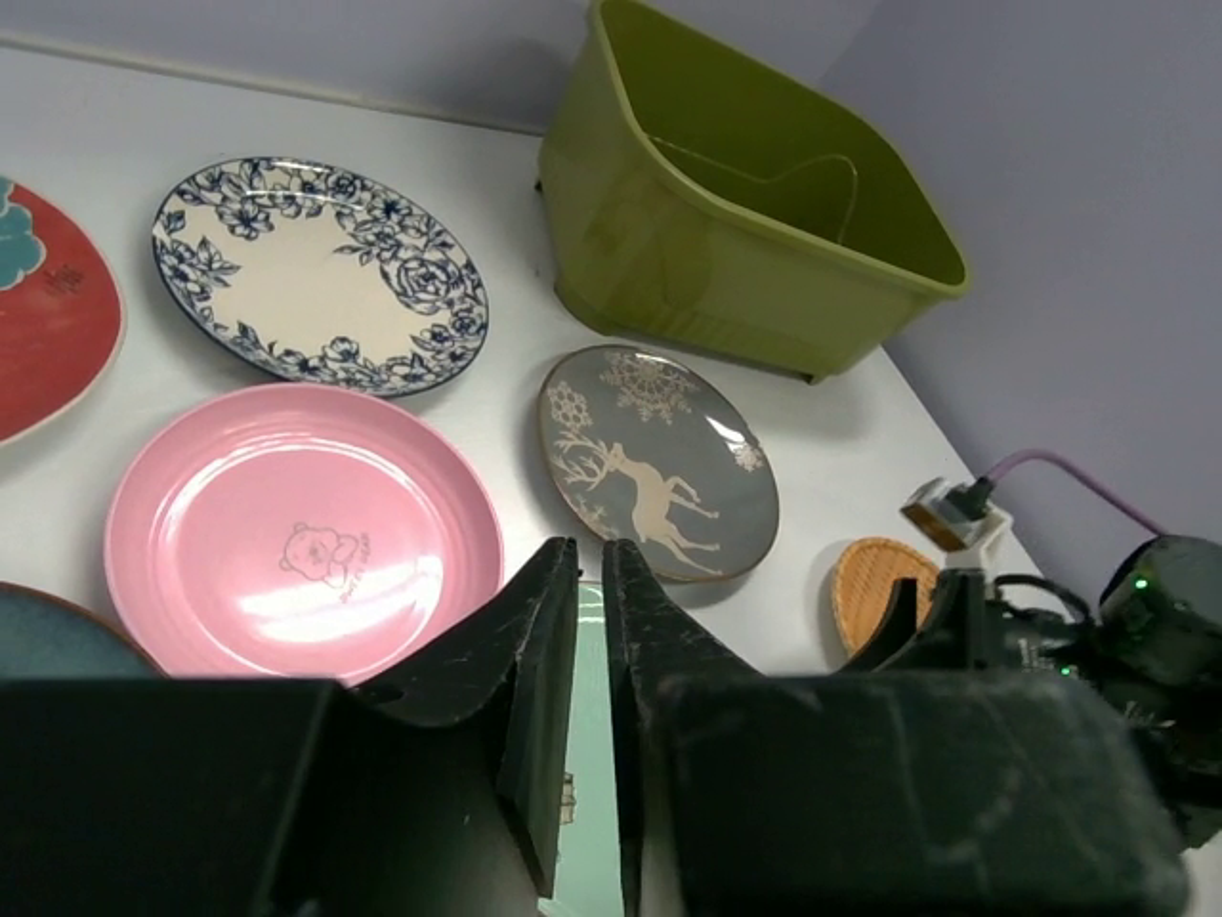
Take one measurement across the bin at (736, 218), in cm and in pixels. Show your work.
True size ~ 35.9 cm
Opposite edges: (548, 130), (915, 317)
Size in the image = sqrt((915 - 548)**2 + (317 - 130)**2) = 412 px
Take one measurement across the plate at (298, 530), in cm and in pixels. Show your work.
True size ~ 19.9 cm
Opposite edges: (108, 524), (499, 541)
Size in the image = sqrt((499 - 108)**2 + (541 - 524)**2) = 391 px
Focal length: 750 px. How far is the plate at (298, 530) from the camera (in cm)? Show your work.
Distance from the camera = focal length * true size / size in the image = 750 * 19.9 / 391 = 38.2 cm
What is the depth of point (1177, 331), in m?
0.68
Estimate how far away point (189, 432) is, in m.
0.39
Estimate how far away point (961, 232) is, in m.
0.82
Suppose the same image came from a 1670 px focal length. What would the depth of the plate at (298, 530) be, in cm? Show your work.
Distance from the camera = focal length * true size / size in the image = 1670 * 19.9 / 391 = 85.0 cm
